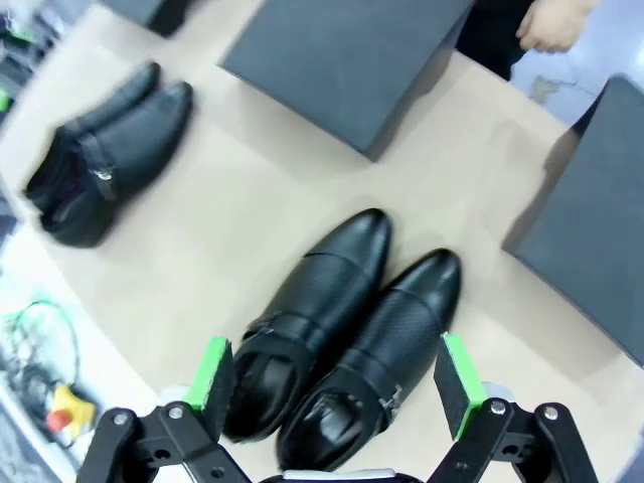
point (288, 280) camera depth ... 0.357 m
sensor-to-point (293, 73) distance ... 0.358 m
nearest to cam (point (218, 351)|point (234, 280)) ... point (218, 351)
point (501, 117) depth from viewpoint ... 0.391 m
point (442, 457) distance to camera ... 0.340 m
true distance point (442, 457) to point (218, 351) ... 0.329 m
